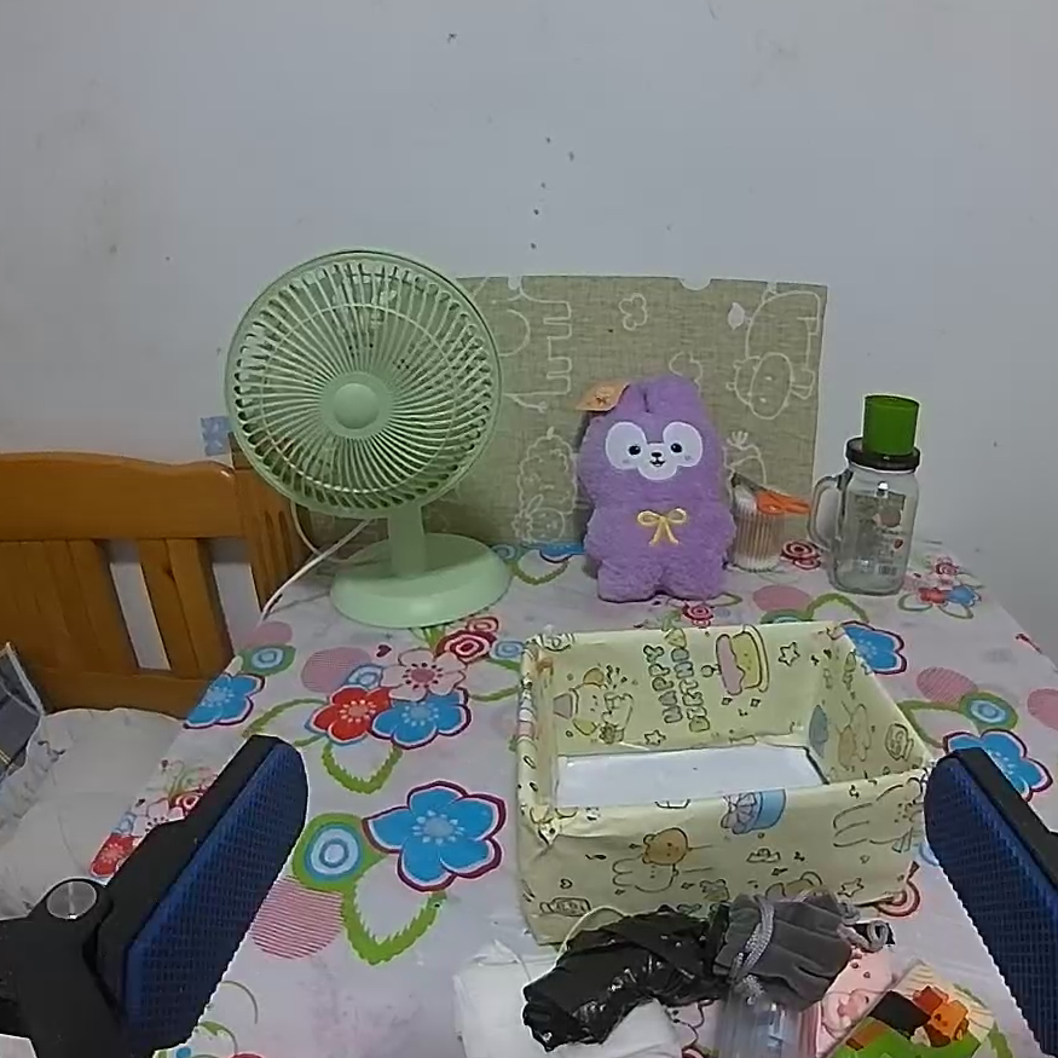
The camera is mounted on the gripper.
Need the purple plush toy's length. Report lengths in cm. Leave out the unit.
21.8
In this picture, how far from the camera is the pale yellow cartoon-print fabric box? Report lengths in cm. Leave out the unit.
46.0
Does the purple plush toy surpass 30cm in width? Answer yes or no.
no
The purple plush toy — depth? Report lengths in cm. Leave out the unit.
67.7
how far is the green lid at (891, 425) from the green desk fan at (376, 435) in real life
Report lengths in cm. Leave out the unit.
44.3
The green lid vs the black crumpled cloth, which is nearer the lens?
black crumpled cloth
